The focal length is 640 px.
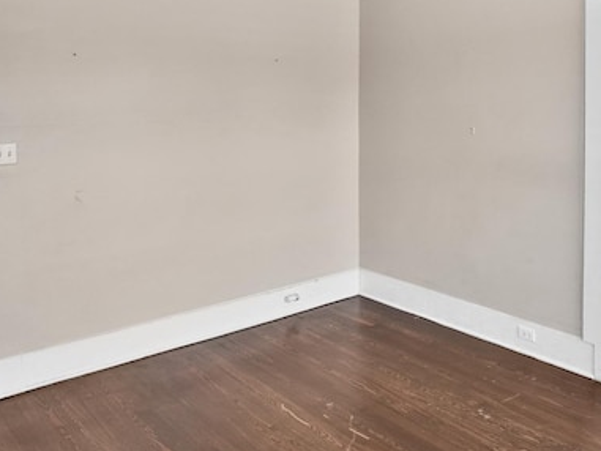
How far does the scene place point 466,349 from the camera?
4.08 meters

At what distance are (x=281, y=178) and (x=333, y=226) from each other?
0.63 metres

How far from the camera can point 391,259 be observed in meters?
4.94

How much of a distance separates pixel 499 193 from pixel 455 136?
1.76 feet

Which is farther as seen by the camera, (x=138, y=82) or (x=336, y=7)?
(x=336, y=7)

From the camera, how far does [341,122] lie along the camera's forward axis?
5.01m

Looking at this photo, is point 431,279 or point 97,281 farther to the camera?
point 431,279

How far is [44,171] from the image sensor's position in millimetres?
3656

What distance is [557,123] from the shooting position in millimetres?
3652

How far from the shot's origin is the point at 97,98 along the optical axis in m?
3.80

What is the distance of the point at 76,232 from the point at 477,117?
2581 millimetres

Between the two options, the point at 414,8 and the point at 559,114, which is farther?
the point at 414,8

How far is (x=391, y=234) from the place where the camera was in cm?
492

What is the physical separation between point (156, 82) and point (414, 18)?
1.88 m

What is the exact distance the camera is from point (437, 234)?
178 inches

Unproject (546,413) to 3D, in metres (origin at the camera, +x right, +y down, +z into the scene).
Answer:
(1.25, 0.96, 3.20)

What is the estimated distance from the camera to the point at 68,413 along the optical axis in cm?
341

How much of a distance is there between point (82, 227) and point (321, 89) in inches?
79.9

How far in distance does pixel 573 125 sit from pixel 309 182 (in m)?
1.98

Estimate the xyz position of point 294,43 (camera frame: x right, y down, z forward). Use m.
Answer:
(-0.04, -1.32, 4.64)

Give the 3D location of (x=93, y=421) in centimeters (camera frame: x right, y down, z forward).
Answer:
(-102, 98, 332)
